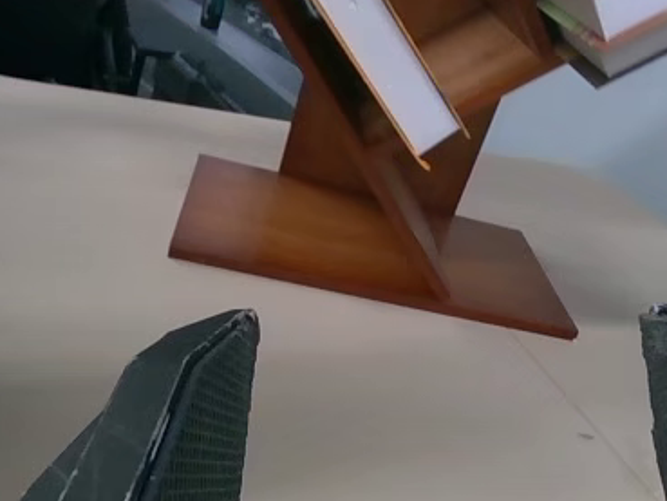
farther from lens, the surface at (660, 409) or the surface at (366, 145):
surface at (366, 145)
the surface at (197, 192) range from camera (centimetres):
54.9
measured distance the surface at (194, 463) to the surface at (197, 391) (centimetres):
0.8
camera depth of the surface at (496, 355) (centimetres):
47.4
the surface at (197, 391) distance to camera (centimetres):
8.0
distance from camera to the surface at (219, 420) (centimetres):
8.6
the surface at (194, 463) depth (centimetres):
7.6
